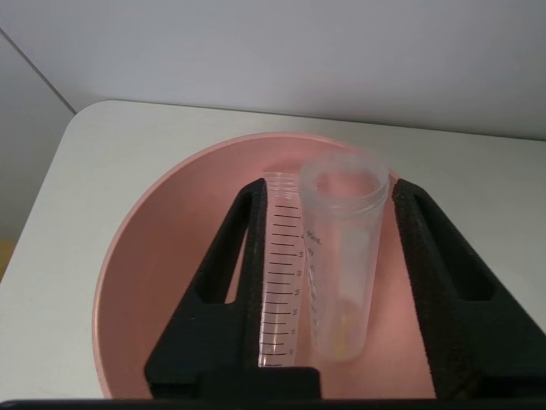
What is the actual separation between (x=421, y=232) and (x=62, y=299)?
22.0 centimetres

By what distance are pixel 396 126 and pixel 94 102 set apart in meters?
0.231

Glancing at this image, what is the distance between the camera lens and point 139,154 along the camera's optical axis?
266mm

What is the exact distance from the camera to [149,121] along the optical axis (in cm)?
27.6

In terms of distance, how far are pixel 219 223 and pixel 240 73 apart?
10.0 centimetres

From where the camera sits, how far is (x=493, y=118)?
0.797 ft

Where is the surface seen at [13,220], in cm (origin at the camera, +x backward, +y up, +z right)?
(-65.5, -2.6, -44.0)

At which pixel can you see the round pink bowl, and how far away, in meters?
(140,240), 0.172 meters

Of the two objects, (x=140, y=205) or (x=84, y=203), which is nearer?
(x=140, y=205)

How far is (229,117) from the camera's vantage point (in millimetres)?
274

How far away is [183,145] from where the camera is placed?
0.266 m

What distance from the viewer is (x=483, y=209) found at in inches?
9.28

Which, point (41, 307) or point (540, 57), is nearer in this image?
point (540, 57)

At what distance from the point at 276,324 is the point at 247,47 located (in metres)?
0.156

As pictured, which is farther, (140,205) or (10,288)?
(10,288)

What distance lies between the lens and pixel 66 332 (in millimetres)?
223

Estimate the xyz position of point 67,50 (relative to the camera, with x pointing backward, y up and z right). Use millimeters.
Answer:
(-241, 98, -130)

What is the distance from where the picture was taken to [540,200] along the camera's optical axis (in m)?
0.236
